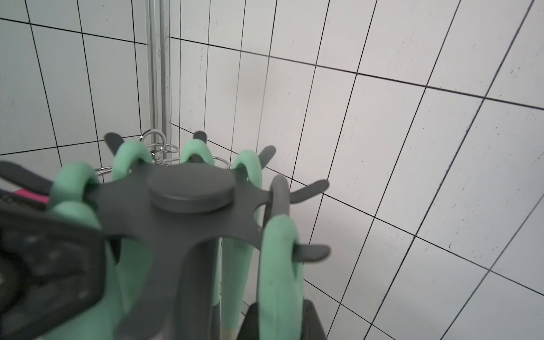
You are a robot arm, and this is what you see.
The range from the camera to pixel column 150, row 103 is 507mm.
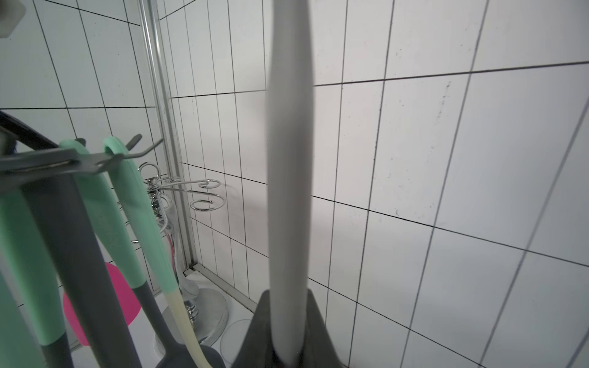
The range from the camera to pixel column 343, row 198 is 313mm.
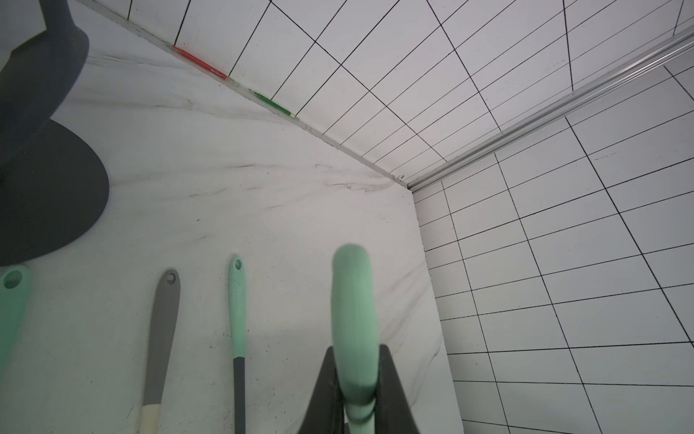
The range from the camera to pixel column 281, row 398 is 300mm.
